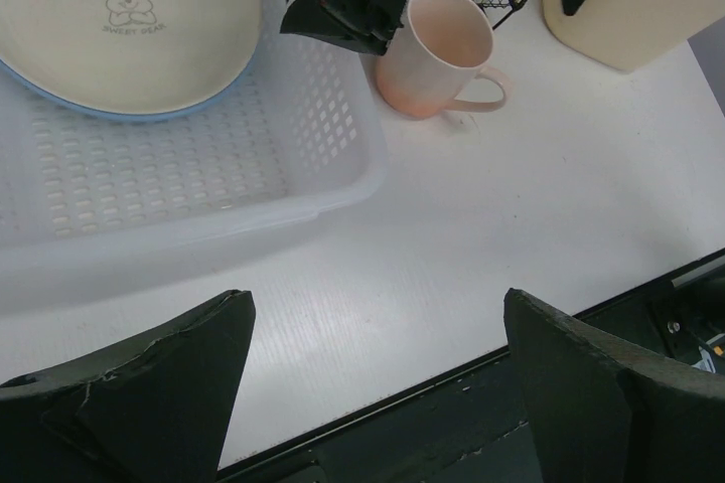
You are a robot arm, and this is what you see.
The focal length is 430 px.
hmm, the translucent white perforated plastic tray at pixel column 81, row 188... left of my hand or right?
left
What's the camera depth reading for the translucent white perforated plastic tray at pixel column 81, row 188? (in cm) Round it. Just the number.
33
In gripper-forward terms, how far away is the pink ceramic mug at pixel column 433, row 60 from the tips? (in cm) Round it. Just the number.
27
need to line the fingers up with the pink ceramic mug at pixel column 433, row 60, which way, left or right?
right
